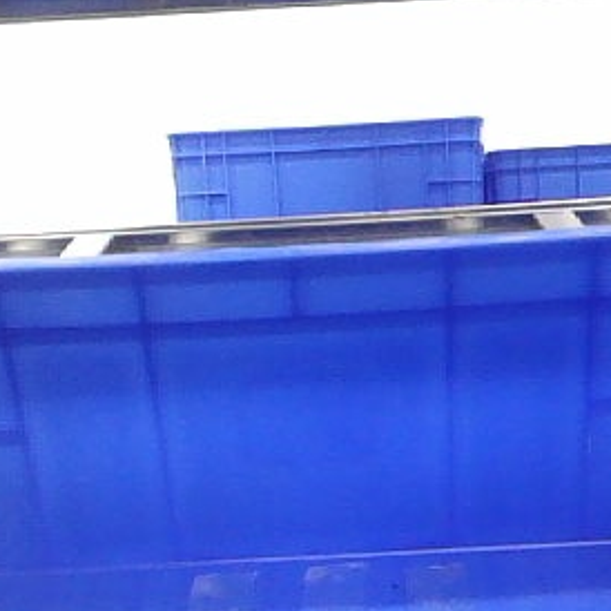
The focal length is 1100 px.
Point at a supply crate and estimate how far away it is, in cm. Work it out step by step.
Position in the image: (406, 163)
Endpoints: (174, 177), (481, 161)
Size in pixels = √((481 - 174)² + (177 - 161)²) = 307 px
True size ≈ 42.2 cm
Depth = focal length · true size / size in pixels = 1100 · 42.2 / 307 = 151.2 cm
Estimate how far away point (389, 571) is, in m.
0.539
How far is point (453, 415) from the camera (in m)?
0.520
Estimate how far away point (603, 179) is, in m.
1.829
